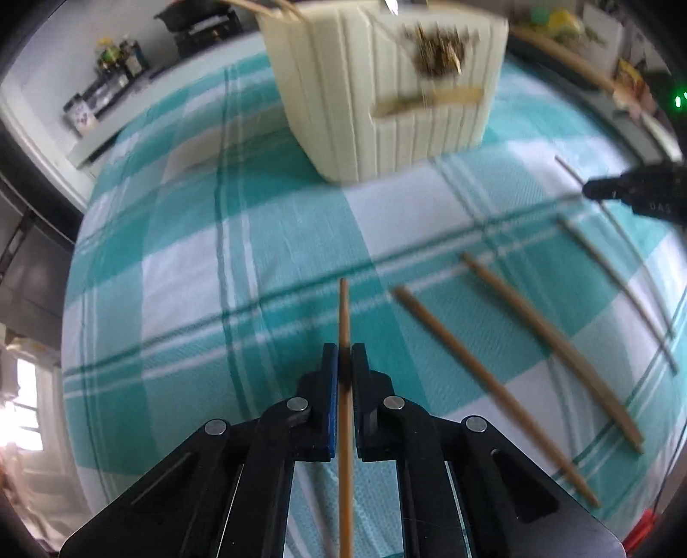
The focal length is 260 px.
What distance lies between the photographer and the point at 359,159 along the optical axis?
16.4 centimetres

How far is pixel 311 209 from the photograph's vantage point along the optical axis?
18.1 cm

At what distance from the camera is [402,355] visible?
136 millimetres

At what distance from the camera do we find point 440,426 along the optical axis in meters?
0.071

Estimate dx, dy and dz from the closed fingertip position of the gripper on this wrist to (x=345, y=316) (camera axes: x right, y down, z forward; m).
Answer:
(0.003, -0.018, 0.005)

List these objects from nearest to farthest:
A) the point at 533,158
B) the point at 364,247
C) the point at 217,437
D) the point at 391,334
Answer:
the point at 217,437, the point at 391,334, the point at 364,247, the point at 533,158

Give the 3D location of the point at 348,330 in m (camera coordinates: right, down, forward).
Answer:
(0.004, 0.023, 0.131)

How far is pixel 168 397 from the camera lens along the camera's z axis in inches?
5.37

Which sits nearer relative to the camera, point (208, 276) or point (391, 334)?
point (391, 334)

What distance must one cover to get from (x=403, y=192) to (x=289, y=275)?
100 millimetres

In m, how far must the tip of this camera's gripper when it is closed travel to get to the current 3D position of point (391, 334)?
0.031

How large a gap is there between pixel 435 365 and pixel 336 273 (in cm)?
7.8

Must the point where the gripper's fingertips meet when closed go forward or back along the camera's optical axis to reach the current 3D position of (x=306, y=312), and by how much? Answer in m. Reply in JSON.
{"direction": "forward", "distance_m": 0.021}

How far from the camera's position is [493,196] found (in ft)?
0.562

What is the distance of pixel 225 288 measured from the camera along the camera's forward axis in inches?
6.44

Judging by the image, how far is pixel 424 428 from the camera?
66 millimetres

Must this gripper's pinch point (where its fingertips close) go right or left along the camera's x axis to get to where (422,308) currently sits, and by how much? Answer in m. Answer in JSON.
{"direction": "right", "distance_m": 0.045}

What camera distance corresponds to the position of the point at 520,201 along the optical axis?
16.7 cm

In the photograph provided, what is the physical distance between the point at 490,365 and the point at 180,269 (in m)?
0.218

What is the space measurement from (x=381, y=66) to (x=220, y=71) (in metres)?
0.474

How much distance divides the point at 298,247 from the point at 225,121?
23.0 cm

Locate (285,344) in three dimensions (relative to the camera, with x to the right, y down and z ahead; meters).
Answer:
(-0.032, 0.034, 0.145)

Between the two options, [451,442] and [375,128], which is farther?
[375,128]

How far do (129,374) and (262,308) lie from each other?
0.412 ft

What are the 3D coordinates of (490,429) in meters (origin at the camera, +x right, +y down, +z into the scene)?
(0.045, 0.043, 0.062)

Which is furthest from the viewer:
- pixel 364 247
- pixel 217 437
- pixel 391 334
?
pixel 364 247
